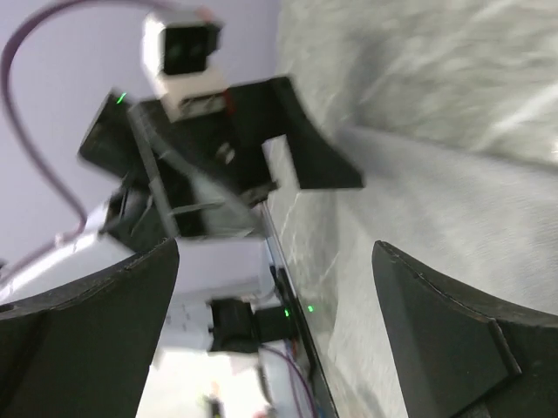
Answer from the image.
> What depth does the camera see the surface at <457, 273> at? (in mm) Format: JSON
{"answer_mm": 199}
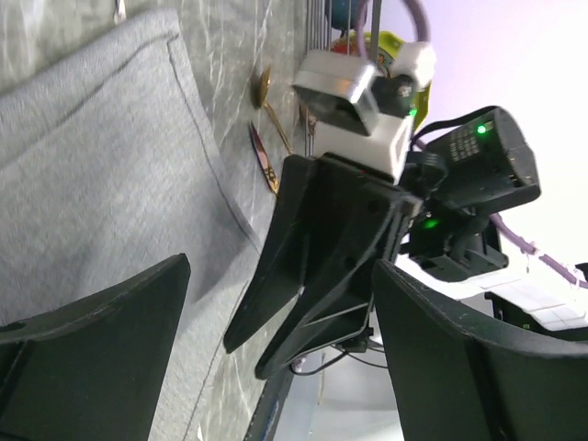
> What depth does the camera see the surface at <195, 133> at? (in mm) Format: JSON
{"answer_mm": 254}
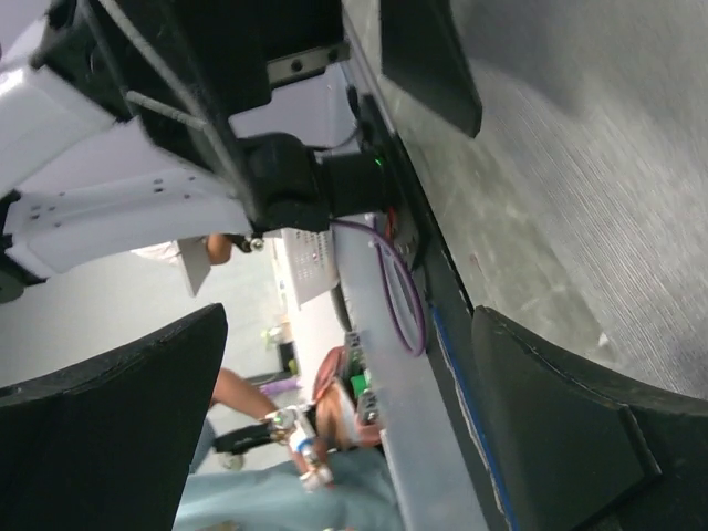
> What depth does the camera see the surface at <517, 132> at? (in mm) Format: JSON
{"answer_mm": 220}
